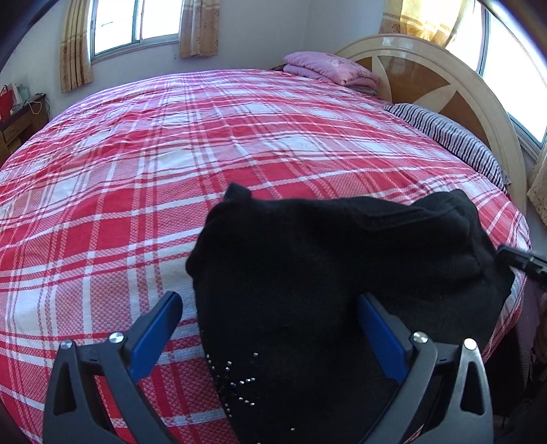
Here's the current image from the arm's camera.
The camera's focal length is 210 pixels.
Tell me the distance from the viewpoint to the red plaid bed at (171,171). I need it in mm. Digits only.
205

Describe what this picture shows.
A dark piece of clothing lies bunched up on a bed with a red and white plaid cover, with gripper fingers in the foreground and curtained windows behind.

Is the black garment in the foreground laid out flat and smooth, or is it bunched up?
The black garment is bunched up and draped loosely.

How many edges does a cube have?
A cube has twelve edges.

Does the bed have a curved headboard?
Yes, it does.

